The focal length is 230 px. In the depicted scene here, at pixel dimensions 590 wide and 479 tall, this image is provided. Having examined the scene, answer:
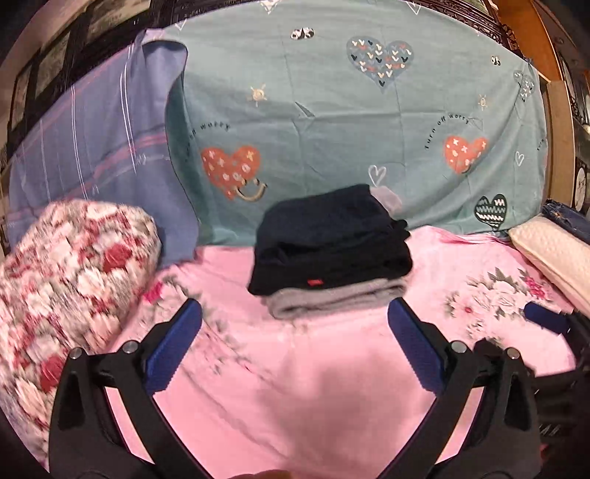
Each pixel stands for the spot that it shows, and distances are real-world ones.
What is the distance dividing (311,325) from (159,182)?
47.0cm

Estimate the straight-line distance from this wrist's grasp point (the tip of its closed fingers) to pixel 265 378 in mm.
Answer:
216

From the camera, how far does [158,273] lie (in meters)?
0.480

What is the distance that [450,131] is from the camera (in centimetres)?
42.9

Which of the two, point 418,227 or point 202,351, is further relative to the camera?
point 418,227

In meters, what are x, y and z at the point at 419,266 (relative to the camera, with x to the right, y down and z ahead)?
(0.267, 0.069, 0.430)

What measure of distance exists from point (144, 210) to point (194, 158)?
0.627ft

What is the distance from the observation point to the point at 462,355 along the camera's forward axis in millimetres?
56

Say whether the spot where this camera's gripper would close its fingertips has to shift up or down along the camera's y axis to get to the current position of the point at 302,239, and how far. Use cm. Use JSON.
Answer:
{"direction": "up", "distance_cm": 2.7}

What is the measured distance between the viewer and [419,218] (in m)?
0.516

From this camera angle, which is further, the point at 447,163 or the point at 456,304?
the point at 447,163

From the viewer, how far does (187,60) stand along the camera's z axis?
1.231ft

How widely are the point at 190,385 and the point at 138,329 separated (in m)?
0.172

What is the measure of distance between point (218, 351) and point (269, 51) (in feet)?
1.970

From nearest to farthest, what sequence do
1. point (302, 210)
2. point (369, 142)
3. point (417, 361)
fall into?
point (417, 361) < point (302, 210) < point (369, 142)

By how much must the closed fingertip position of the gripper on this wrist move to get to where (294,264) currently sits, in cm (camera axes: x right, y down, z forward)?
(0.0, 0.9, 21.3)

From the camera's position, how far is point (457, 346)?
60 millimetres

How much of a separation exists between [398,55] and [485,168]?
0.395 meters

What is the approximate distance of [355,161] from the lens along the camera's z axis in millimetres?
477

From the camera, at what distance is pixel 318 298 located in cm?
33.7

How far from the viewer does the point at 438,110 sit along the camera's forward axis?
0.414m

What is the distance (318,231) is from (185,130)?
1.334 feet

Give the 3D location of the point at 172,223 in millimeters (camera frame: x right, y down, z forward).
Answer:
(-301, -27, 503)

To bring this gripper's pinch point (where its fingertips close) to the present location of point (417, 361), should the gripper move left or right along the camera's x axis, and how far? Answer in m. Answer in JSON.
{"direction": "right", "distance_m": 0.051}

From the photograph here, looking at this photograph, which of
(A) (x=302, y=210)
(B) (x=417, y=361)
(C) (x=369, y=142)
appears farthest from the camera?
(C) (x=369, y=142)

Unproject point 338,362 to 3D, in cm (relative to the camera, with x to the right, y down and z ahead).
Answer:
(6.2, 18.1, 28.2)

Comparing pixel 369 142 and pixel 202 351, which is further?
pixel 369 142
